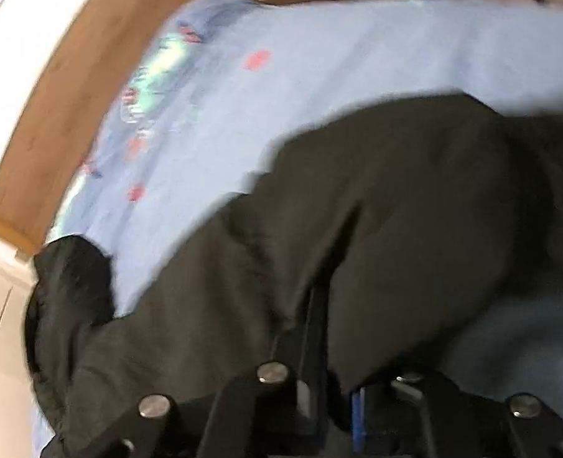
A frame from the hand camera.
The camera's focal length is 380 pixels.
Tell me the distance from the camera to point (361, 297). (in cm)
10.1
does point (434, 233) sit further than 20 centimeters away from the lens
Yes or no?
No.
Camera-to-point (187, 207) range in cm?
43.3
